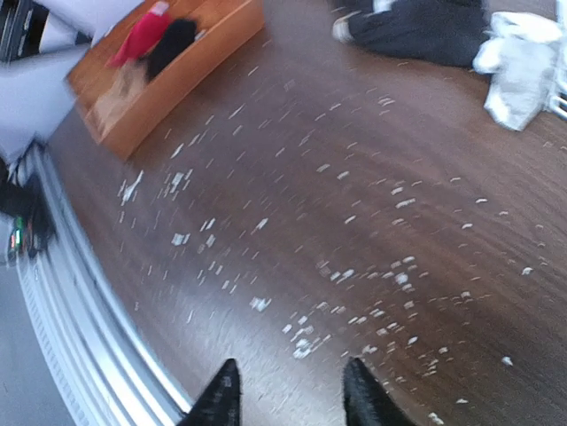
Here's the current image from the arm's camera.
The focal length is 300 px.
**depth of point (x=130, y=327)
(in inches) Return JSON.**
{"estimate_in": 10}

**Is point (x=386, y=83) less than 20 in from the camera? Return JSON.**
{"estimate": true}

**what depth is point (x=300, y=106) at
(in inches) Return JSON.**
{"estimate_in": 11}

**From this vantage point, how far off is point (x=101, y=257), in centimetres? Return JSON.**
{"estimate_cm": 29}

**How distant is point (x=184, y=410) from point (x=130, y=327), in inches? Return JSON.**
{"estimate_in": 4}

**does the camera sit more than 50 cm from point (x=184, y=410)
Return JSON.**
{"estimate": false}

